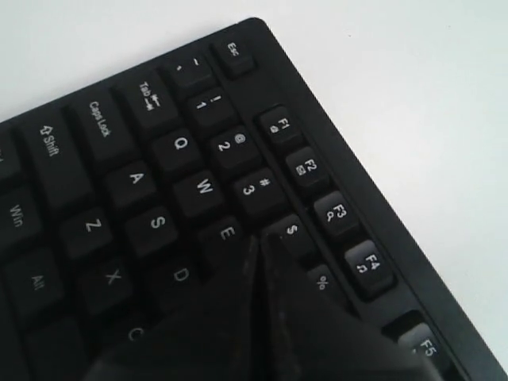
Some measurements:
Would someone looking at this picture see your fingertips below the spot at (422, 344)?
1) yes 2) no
2) no
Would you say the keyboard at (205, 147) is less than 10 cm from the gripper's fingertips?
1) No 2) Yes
2) Yes
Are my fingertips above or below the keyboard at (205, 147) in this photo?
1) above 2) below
2) below
